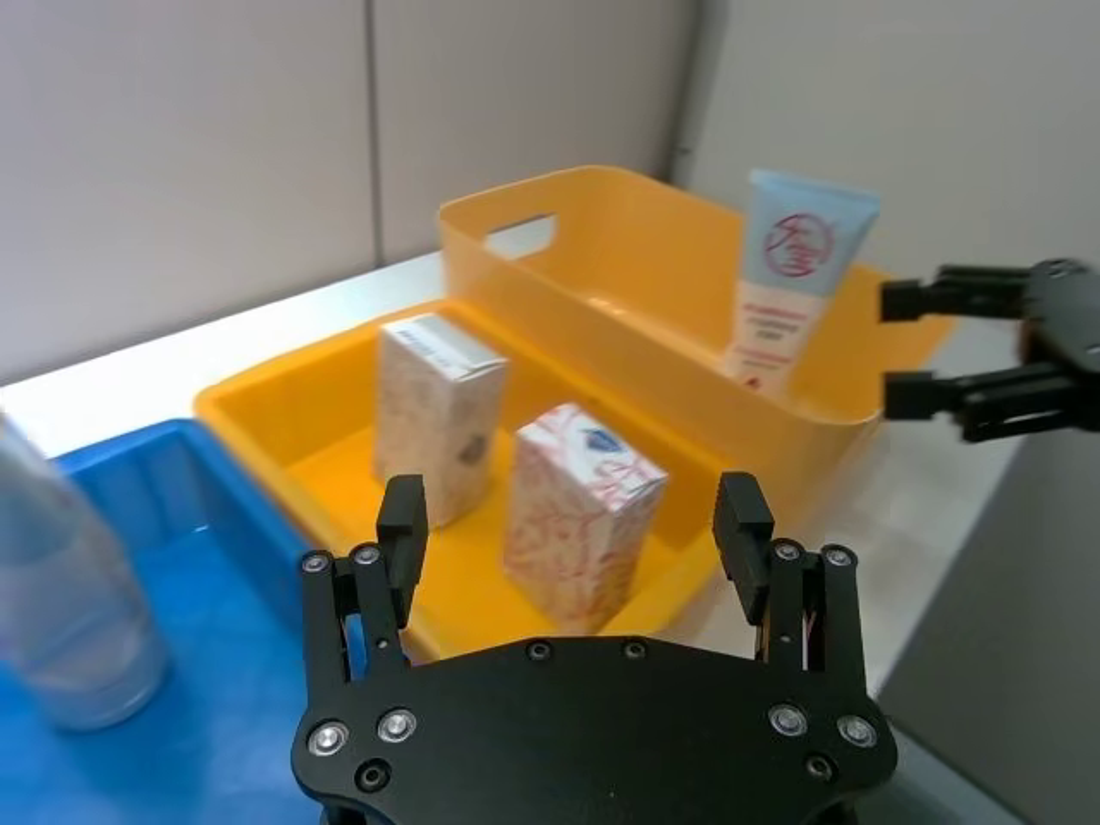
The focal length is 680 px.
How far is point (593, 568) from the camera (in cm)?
29.2
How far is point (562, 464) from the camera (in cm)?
28.2
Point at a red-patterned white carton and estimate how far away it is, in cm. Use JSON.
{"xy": [586, 494], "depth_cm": 27.6}
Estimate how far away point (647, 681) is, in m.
0.121
